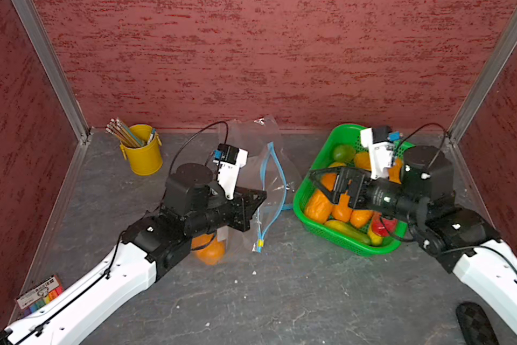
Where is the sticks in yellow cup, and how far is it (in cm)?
(114, 126), 99.8 cm
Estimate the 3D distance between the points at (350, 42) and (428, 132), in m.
0.443
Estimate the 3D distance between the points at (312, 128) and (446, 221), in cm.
74.3
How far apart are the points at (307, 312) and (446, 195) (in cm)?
45.5
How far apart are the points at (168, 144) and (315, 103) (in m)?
0.465
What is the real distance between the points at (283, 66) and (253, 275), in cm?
55.8
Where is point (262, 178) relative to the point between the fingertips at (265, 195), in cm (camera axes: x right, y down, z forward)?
-0.5, -3.3, 0.9
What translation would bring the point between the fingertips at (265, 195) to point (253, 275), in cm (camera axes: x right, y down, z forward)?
-2.1, 20.3, 17.6
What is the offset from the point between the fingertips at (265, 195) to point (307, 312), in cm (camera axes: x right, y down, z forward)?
9.9, 27.3, 12.0
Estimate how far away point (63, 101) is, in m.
1.144
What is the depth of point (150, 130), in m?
1.080
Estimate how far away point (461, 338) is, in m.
0.844
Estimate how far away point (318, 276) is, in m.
0.935
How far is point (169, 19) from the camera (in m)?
0.965
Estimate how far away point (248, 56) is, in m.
1.044
